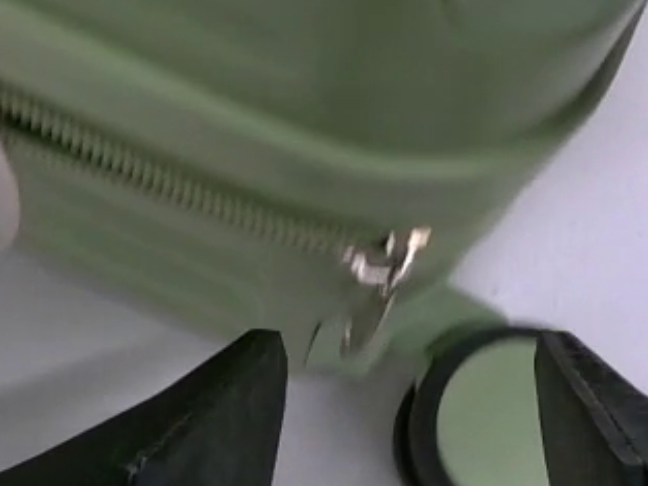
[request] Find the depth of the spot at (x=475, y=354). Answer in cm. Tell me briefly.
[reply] The distance from the camera to the spot at (x=475, y=354) is 21.0 centimetres.
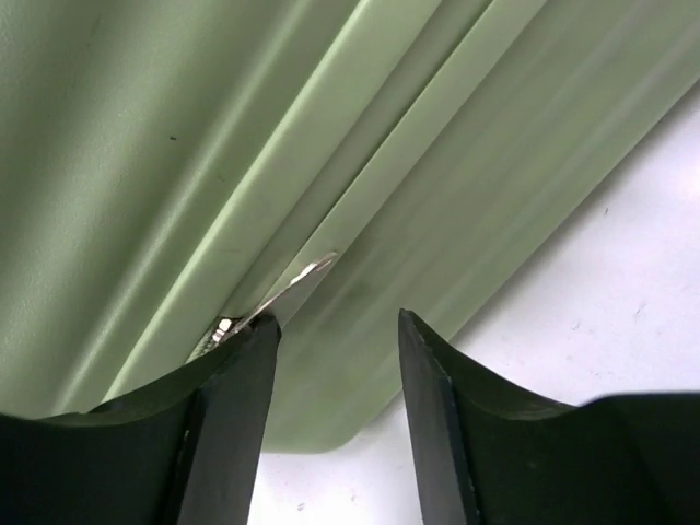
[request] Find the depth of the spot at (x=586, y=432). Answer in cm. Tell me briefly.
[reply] The distance from the camera to the spot at (x=586, y=432) is 3.6 centimetres.
